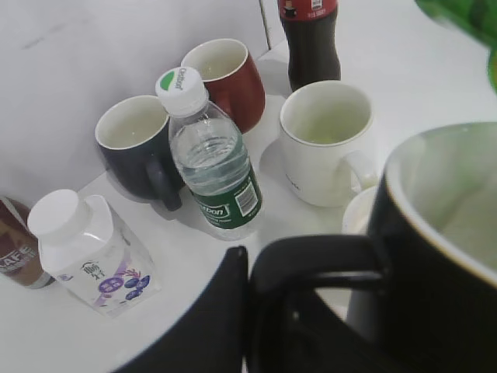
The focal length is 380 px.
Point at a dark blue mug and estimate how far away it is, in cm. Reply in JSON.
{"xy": [136, 148], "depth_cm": 35.6}
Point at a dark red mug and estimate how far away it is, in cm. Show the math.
Position in the image: (226, 78)
Opposite edges: (203, 43), (263, 111)
Size in pixels = √((263 − 203)² + (111 − 43)²) = 91 px
True size ≈ 10.4 cm
Depth = focal length × true size / size in pixels = 380 × 10.4 / 91 = 43.4 cm
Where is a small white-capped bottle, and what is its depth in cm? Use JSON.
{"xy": [86, 249], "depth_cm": 28.0}
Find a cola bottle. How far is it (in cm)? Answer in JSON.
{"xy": [311, 40], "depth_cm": 40.0}
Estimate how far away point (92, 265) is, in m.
0.29
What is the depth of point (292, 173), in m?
0.36
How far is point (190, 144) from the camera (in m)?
0.28
